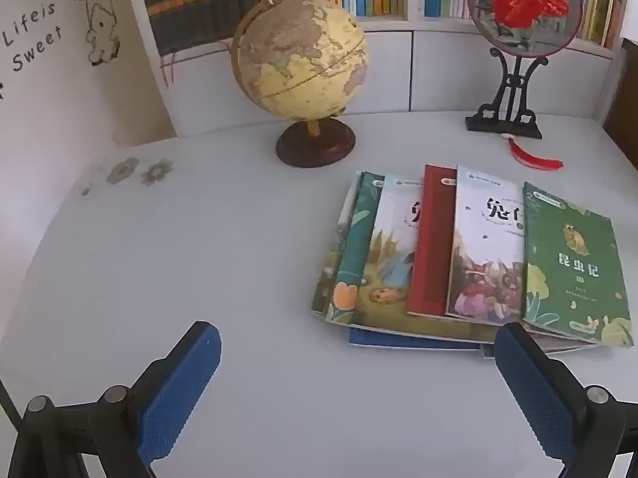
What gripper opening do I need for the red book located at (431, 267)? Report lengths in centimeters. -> 4.0
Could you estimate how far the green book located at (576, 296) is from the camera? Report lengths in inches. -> 12.3
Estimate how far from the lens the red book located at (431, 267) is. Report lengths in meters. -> 0.343
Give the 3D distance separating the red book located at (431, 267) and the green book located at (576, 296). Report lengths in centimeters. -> 18.2
